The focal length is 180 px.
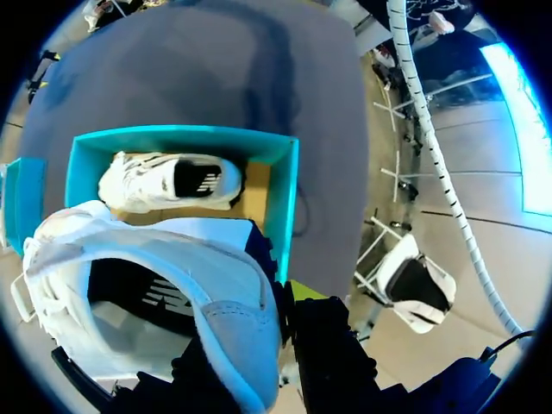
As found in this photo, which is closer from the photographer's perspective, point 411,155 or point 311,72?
point 311,72

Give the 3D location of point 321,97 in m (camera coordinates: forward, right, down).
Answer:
(0.360, 0.110, -0.269)

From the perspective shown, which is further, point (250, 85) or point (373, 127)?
point (373, 127)

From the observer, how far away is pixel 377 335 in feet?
4.289

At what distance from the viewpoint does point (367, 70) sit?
1.211 meters

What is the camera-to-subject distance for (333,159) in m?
0.378

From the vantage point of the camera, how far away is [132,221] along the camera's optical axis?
0.293m

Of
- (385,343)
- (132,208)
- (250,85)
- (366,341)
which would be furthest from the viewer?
(366,341)

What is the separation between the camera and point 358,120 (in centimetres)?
38.5

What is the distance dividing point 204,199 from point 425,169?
1.871 m

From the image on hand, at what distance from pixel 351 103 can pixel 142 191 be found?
1.599 ft

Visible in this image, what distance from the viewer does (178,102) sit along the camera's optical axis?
29.8 centimetres

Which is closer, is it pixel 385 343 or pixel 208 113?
pixel 208 113

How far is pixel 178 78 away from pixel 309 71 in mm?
312

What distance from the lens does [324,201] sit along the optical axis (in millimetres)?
381

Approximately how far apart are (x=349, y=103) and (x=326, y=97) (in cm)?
6.8

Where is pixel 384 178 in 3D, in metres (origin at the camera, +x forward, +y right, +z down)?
(1.305, 0.910, -0.274)

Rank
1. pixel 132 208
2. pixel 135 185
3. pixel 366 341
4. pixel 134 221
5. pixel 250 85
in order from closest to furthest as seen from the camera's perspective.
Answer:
1. pixel 135 185
2. pixel 132 208
3. pixel 134 221
4. pixel 250 85
5. pixel 366 341

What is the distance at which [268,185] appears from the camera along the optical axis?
13.71 inches

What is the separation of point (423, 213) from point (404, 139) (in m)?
0.730

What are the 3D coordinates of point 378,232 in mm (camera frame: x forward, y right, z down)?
(1329, 854, 176)

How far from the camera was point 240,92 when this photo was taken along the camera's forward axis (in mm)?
324

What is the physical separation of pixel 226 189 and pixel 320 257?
0.877 ft
